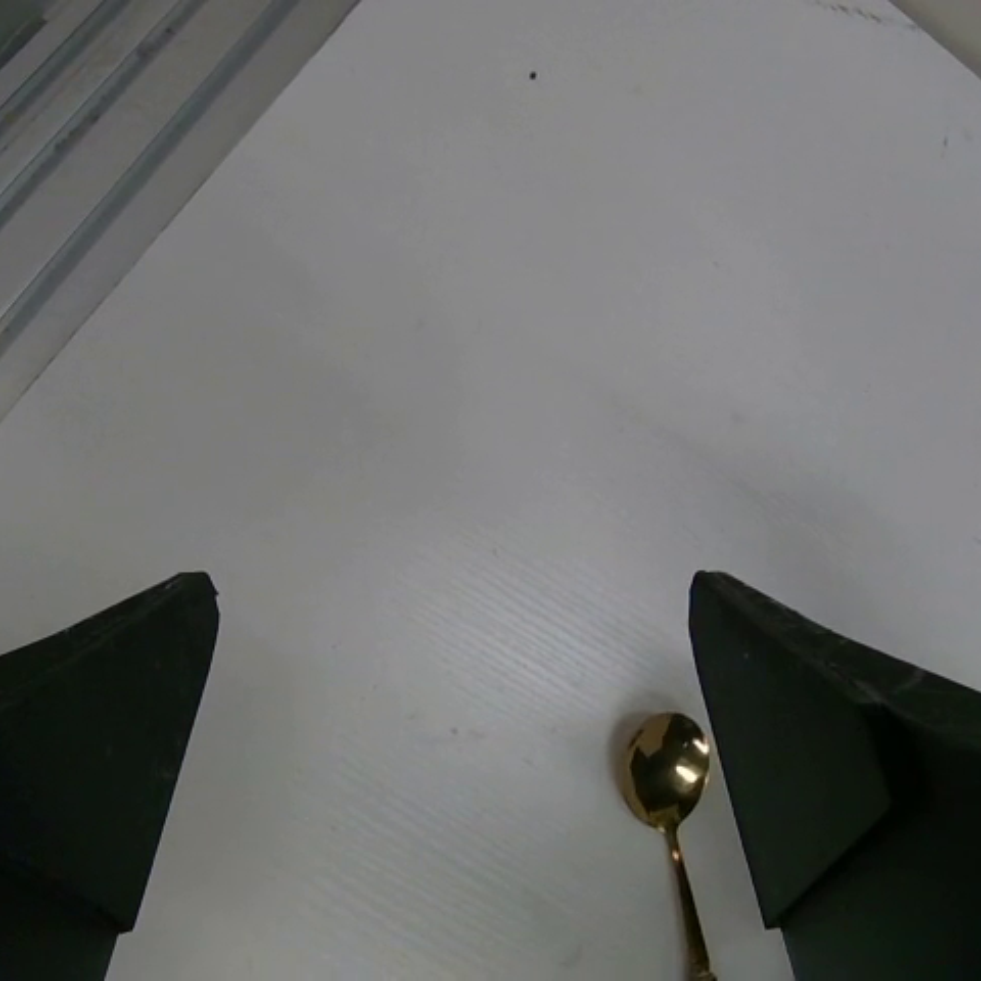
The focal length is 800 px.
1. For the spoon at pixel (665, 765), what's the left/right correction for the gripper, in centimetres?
Just about 7.8 centimetres right.
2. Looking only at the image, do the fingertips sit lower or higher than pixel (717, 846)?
The fingertips are higher in the image.
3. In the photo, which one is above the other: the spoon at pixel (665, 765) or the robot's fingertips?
The robot's fingertips appear above the spoon at pixel (665, 765) in the photo.
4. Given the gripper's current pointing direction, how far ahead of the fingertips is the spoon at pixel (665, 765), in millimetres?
Estimated 33 millimetres.
